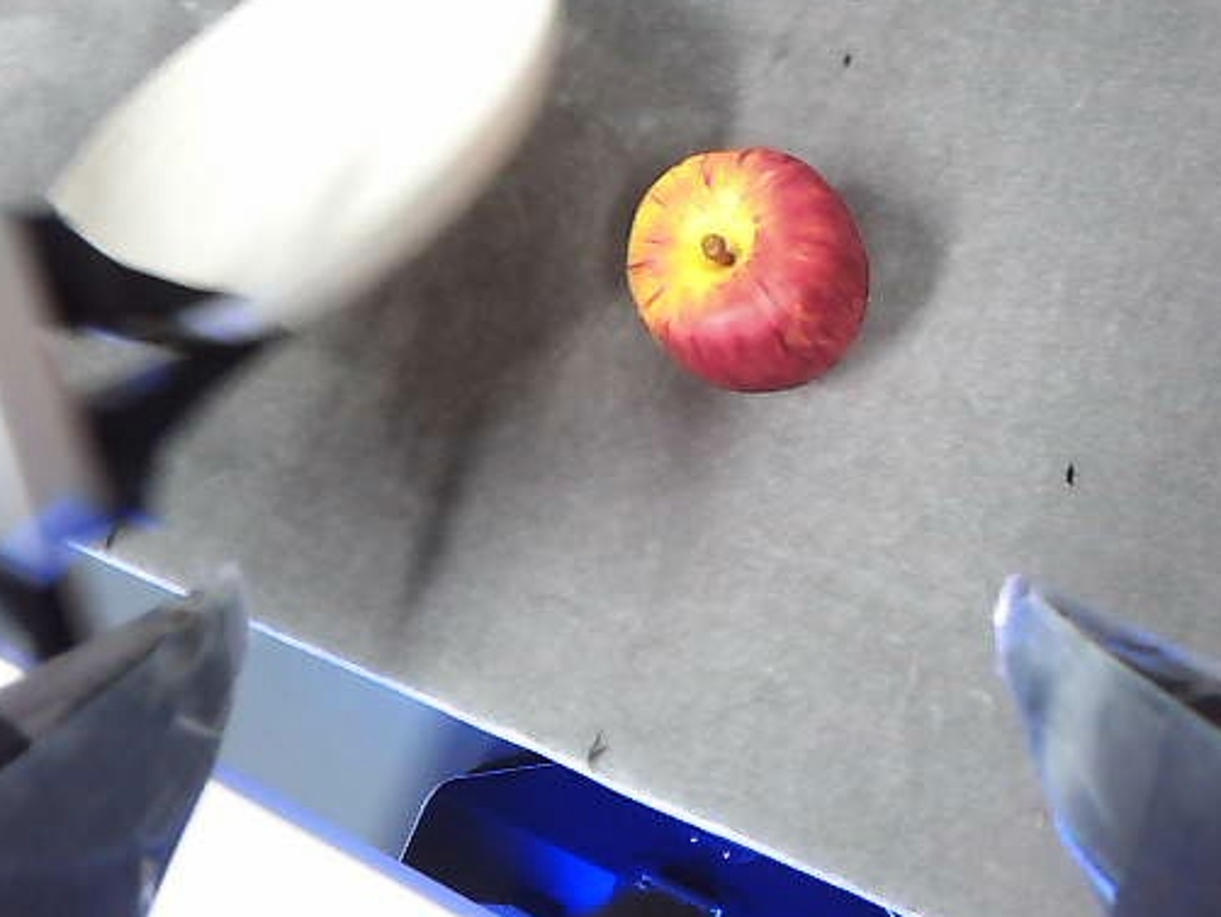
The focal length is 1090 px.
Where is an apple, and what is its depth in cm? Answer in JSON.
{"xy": [750, 278], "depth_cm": 30.1}
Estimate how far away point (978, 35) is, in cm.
37.3
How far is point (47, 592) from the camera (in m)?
0.240
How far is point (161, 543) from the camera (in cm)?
42.0
